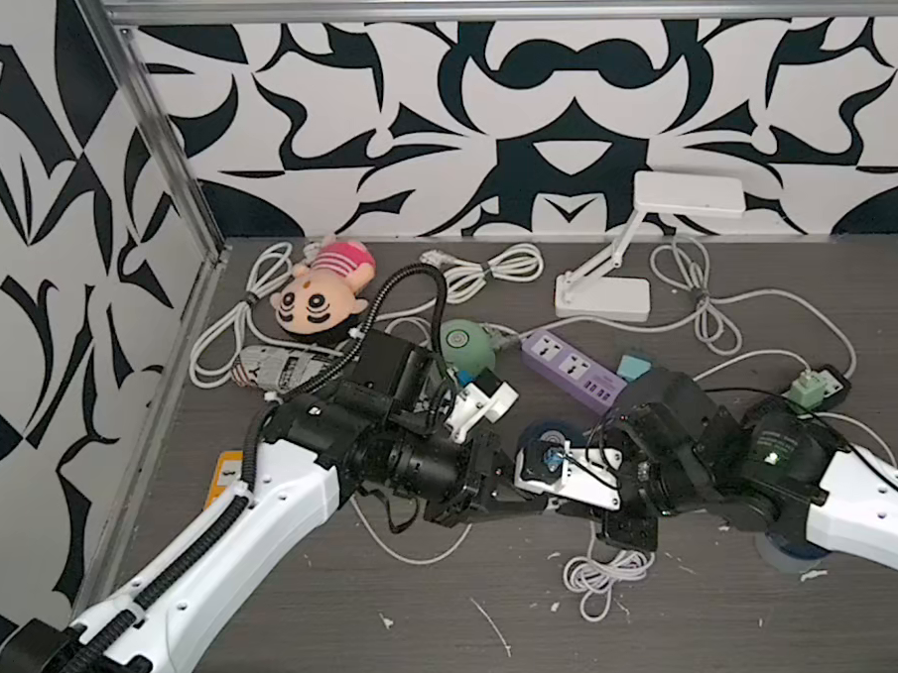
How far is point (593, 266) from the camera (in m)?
1.09
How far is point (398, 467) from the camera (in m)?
0.65
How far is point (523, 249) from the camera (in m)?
1.16
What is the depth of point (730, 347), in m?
1.09
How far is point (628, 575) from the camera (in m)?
0.86
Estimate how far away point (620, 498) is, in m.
0.65
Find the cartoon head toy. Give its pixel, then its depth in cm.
(330, 279), 106.8 cm
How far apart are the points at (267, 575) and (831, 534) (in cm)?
38.5
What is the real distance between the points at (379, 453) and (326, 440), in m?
0.05
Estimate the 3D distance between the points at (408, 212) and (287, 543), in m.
0.77
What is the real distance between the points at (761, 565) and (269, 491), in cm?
60.9
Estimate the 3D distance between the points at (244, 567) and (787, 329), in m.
0.85
